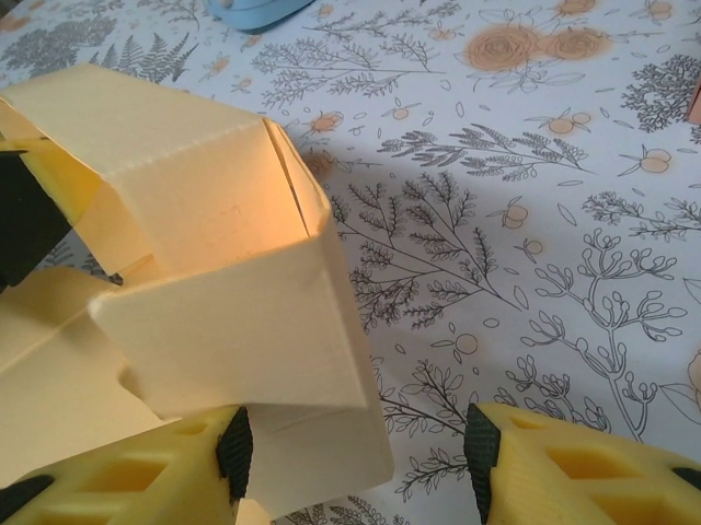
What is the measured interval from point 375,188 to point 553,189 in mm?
89

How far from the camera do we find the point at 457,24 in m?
0.288

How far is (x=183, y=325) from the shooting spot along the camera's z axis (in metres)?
0.076

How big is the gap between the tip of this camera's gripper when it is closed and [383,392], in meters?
0.086

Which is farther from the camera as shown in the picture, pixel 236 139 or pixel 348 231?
pixel 348 231

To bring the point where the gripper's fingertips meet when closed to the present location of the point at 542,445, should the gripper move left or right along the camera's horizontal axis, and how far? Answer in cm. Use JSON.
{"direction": "right", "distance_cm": 3.0}

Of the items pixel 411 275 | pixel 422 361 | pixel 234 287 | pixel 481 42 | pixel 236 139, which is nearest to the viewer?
pixel 234 287

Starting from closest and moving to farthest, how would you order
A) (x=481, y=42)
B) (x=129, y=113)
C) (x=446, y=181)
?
(x=129, y=113) < (x=446, y=181) < (x=481, y=42)

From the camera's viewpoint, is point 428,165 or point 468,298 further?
point 428,165

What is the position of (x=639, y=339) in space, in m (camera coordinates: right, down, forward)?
(0.109, 0.030, 0.162)

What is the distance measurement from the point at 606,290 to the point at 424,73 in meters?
0.174

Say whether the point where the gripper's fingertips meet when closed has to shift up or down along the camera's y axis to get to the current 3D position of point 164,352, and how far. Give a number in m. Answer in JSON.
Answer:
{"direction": "up", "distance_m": 0.019}

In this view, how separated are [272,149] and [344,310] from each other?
0.141 feet

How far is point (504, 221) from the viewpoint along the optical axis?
202 millimetres

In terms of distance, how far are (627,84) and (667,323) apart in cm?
13.6

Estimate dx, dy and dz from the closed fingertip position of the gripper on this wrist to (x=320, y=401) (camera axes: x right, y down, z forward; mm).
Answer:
(-9, -4, 3)

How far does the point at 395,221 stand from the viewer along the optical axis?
0.219m

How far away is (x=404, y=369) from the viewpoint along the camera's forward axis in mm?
180

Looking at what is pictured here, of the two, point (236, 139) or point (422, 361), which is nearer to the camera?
point (236, 139)

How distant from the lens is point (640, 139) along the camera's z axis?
0.206 meters

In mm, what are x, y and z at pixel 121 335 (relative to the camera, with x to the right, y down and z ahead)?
(-41, 13, 75)

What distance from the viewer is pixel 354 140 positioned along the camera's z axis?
257 millimetres

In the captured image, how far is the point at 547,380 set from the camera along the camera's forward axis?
163mm

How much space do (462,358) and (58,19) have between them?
23.00 inches

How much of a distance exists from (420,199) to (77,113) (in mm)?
152

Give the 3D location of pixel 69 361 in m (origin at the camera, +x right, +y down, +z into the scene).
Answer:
(-0.150, 0.052, 0.223)

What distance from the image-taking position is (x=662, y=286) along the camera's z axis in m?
0.169
